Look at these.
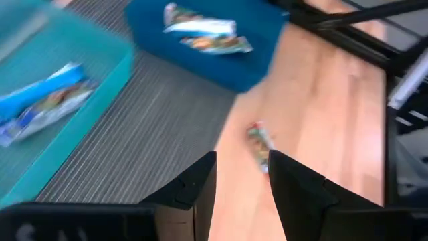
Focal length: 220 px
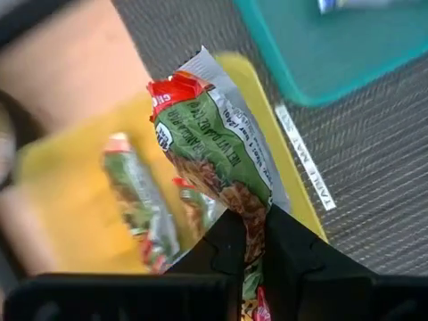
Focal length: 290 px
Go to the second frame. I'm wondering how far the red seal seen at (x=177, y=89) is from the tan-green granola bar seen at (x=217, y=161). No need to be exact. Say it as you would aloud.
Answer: Three centimetres
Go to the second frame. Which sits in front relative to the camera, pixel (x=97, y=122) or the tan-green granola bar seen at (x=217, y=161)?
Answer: The tan-green granola bar seen at (x=217, y=161)
